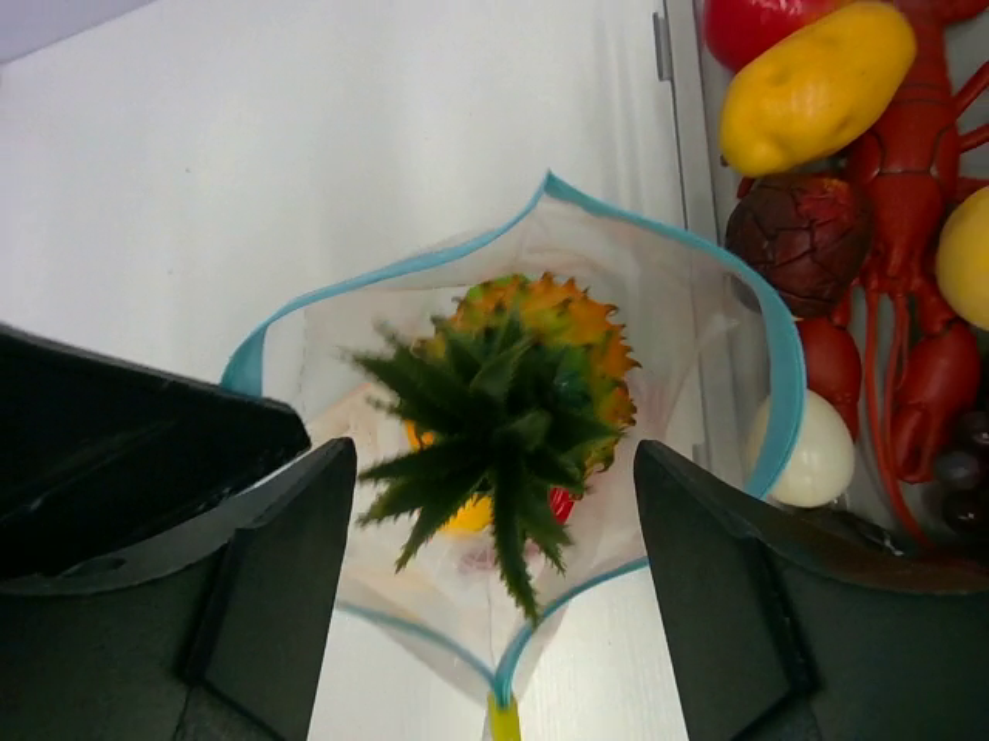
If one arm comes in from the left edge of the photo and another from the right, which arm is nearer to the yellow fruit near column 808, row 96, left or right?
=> Right.
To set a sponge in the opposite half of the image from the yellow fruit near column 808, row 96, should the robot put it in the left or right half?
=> Left.
